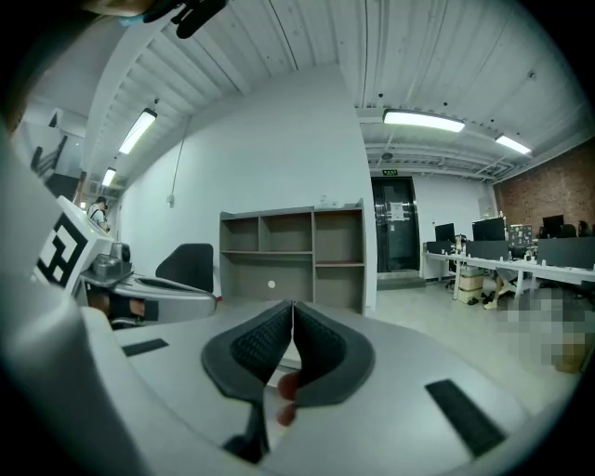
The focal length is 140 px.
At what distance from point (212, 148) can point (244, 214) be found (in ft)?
3.00

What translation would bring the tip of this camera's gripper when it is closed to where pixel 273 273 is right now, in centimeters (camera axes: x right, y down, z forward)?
(-14.3, 20.1, 78.5)

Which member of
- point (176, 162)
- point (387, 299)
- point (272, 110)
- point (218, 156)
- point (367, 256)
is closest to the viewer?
point (367, 256)

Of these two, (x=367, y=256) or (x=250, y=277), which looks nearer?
(x=367, y=256)

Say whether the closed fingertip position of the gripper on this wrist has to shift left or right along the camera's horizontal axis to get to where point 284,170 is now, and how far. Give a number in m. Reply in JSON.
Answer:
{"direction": "left", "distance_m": 0.080}

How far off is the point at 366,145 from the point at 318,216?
87.54 inches

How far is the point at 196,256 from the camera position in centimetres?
79.6

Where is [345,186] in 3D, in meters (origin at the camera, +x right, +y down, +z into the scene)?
(0.291, -0.290, 0.791)

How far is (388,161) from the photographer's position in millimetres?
2697

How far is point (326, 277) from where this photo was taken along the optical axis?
800 millimetres

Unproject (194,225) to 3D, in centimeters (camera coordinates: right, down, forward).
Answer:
(-94.1, -8.7, 113.0)

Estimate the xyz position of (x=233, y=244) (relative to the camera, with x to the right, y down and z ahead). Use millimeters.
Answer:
(-458, 67, 972)

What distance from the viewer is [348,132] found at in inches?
31.37

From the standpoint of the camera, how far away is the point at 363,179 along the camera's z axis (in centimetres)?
76.5

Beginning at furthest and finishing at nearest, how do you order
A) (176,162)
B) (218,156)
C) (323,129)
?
(176,162) → (218,156) → (323,129)

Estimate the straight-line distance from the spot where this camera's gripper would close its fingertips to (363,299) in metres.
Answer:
0.70

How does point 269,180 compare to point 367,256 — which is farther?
point 269,180

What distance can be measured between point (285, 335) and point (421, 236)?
3921 mm

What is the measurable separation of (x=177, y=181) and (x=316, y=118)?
1.60 meters

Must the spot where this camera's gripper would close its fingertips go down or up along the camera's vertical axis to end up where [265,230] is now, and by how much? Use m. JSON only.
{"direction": "up", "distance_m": 0.082}

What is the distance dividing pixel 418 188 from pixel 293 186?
3.63 meters

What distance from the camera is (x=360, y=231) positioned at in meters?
0.73

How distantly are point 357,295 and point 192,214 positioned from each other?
1496 mm

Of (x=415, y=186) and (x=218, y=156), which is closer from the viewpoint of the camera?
(x=218, y=156)

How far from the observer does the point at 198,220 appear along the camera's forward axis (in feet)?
3.66

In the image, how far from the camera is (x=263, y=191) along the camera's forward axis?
36.90 inches

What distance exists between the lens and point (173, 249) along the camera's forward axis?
122.9cm
